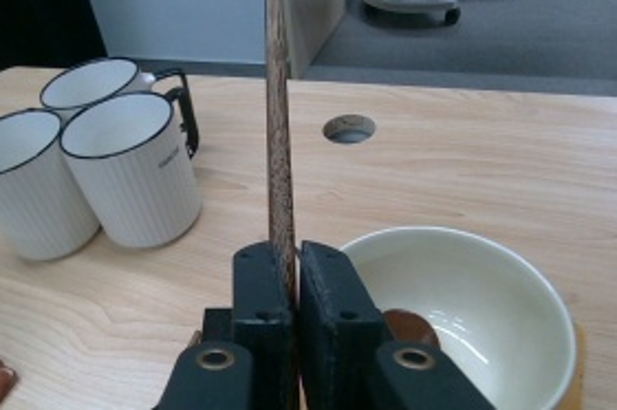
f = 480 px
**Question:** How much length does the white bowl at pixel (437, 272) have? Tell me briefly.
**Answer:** close to 11.0 cm

